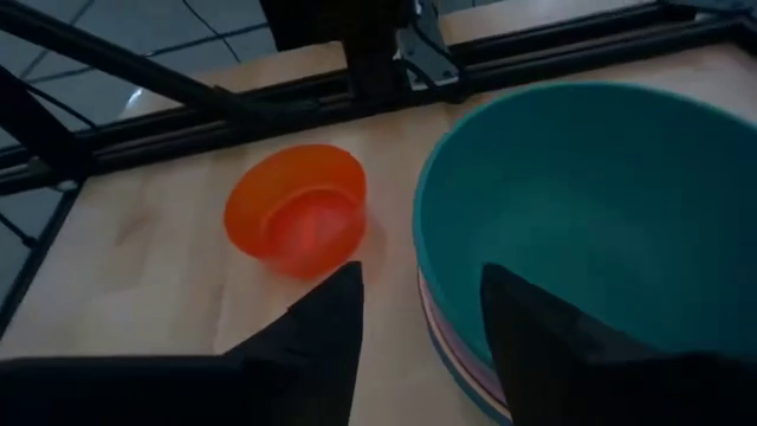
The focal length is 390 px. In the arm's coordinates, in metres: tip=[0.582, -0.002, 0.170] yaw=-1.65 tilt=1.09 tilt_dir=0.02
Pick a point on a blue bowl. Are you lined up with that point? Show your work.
Blue bowl: at (587, 182)
Where the gripper would land if lowered straight down: below the picture
Error right in the picture ≈ 0.089 m
Error up in the picture ≈ 0.090 m
Picture right, in the arm's axes = (cos(yaw), sin(yaw)) = (cos(-1.65), sin(-1.65)) = (-0.079, -0.997)
Picture up, in the arm's axes = (-sin(yaw), cos(yaw)) = (0.997, -0.079)
Move = error right × picture right + error up × picture up = 0.089 × (-0.079, -0.997) + 0.090 × (0.997, -0.079) = (0.083, -0.096) m
New position = tip + move = (0.582, -0.002) + (0.083, -0.096) = (0.665, -0.098) m
Distance to move = √(0.083² + (-0.096)²) = 0.127 m
Lined up (within 0.02 m)? 0.127 ≥ 0.02, so no
